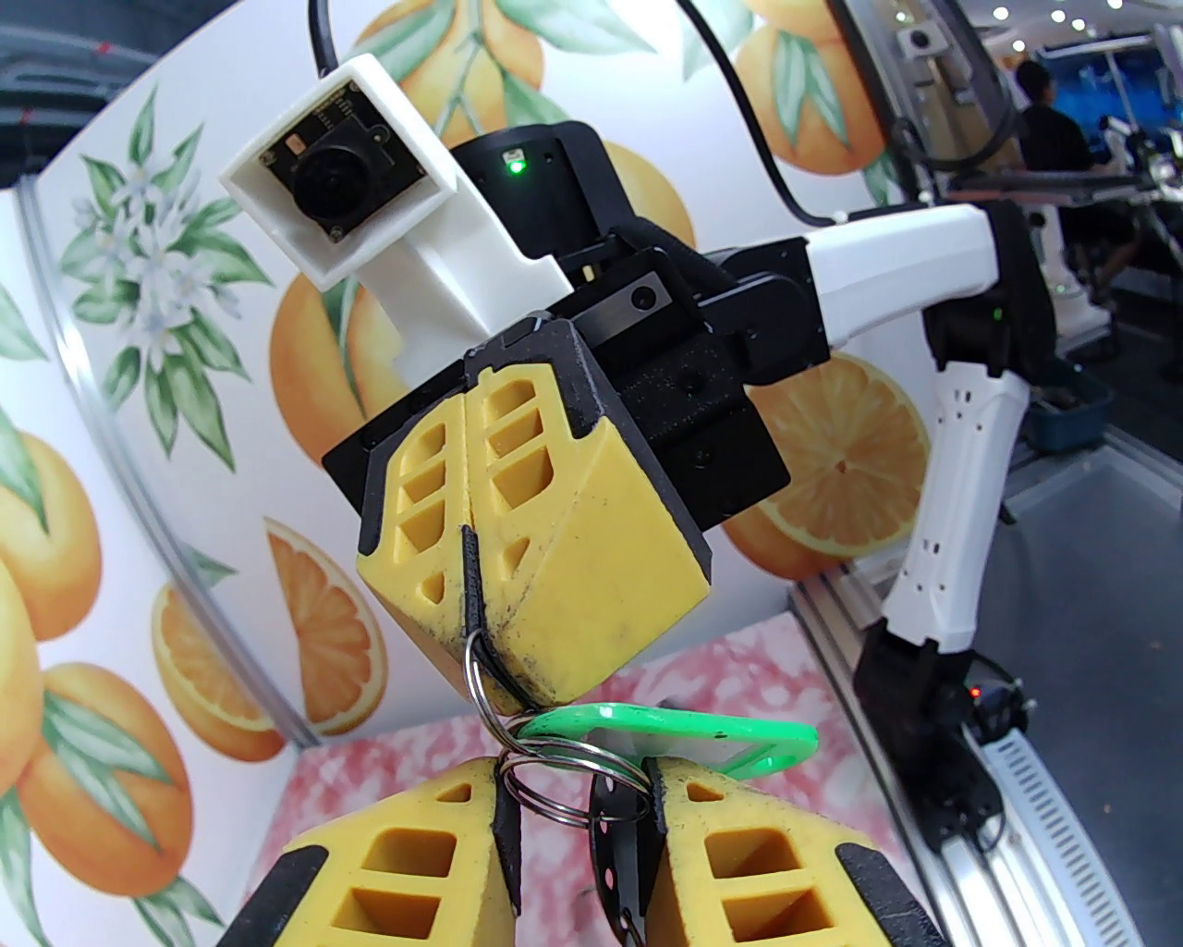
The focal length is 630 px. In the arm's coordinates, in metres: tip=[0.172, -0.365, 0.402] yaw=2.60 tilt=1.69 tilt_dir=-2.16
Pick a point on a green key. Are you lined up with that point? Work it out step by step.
Green key: pixel (677, 737)
Where the gripper would land if lowered straight down: (545, 763)
Offset right in the image: about 0.022 m
Offset up in the image: about -0.005 m (measured in the arm's xy plane; from this camera angle, the point appears above the landing spot)
Image right, in the arm's axes = (cos(yaw), sin(yaw)) = (cos(2.60), sin(2.60)) = (-0.857, 0.516)
Image up, in the arm's axes = (-sin(yaw), cos(yaw)) = (-0.516, -0.857)
Move = offset right * image right + offset up * image up = 0.022 * (-0.857, 0.516) + (-0.005) * (-0.516, -0.857) = (-0.016, 0.016) m
Target = tip + move = (0.172, -0.365) + (-0.016, 0.016) = (0.156, -0.349) m
Distance to move = sqrt((-0.016)^2 + 0.016^2) = 0.023 m
Lined up (within 0.02 m)? 0.023 >= 0.02, so no
